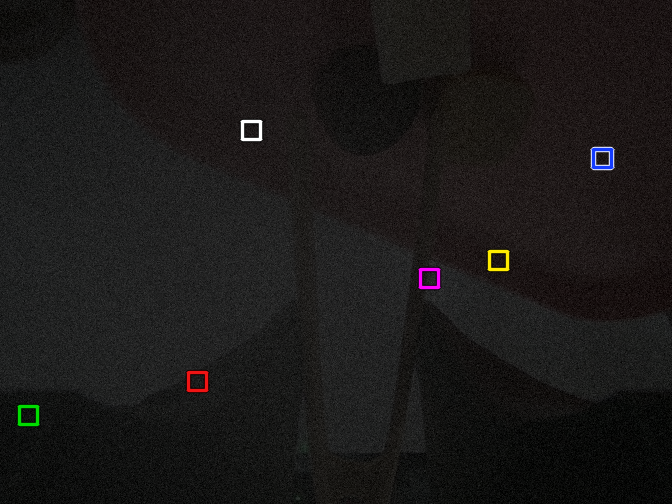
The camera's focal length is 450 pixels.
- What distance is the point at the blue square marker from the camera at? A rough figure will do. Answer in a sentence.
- The point at the blue square marker sits 5 inches from the camera.
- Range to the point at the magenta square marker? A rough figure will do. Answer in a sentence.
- The estimated depth of the point at the magenta square marker from the camera is 8 inches.
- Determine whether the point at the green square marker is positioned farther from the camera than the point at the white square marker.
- nope
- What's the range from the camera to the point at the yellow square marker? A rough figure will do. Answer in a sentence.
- Relative to the camera, the point at the yellow square marker sits at a depth of 7 inches.
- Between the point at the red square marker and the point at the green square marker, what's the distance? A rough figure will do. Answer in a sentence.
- The direct distance between the point at the red square marker and the point at the green square marker works out to 2 inches.
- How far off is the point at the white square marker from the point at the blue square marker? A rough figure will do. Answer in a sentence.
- The point at the blue square marker and the point at the white square marker sit about 4 inches from each other.
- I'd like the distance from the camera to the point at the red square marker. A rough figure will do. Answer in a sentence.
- In camera coordinates, the point at the red square marker has a depth of 3 inches.
